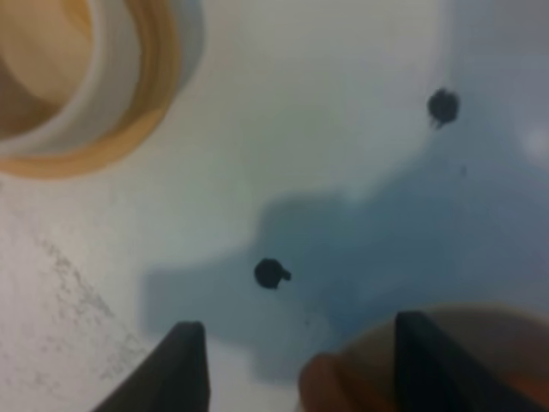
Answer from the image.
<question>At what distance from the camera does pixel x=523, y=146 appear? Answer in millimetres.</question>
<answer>155 millimetres</answer>
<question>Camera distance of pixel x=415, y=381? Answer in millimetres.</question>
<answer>105 millimetres</answer>
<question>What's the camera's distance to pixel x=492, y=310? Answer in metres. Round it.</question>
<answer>0.16 metres</answer>
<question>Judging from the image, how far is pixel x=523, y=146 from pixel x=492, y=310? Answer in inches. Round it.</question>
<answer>2 inches</answer>
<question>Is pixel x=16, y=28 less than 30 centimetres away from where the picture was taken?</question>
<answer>yes</answer>
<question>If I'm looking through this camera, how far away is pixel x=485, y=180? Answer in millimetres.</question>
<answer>156 millimetres</answer>
